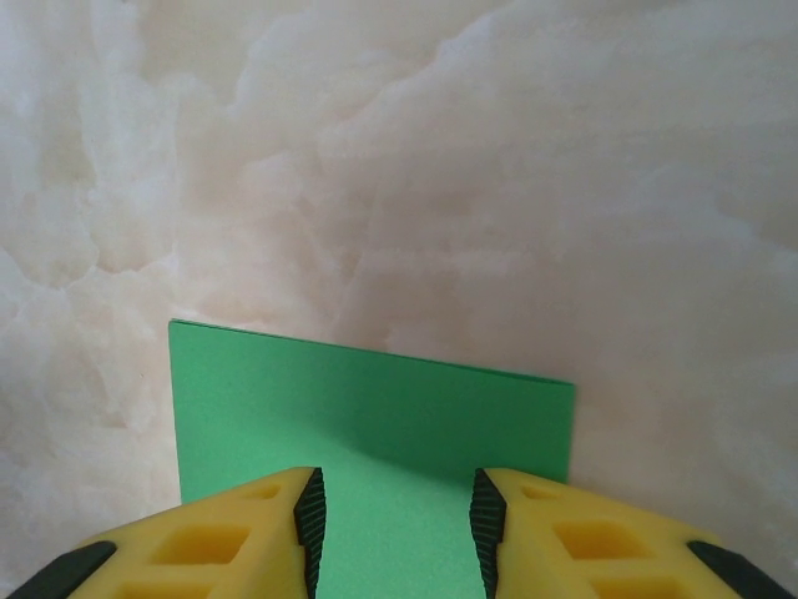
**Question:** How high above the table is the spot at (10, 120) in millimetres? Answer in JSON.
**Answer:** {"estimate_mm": 0}

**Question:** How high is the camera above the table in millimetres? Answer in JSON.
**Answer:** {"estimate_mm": 84}

